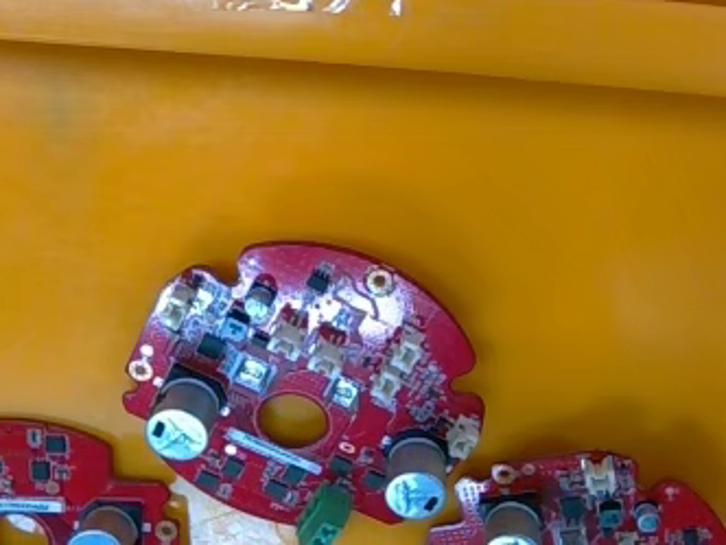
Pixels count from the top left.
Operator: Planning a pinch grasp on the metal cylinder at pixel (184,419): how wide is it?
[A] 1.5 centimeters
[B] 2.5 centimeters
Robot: [A]
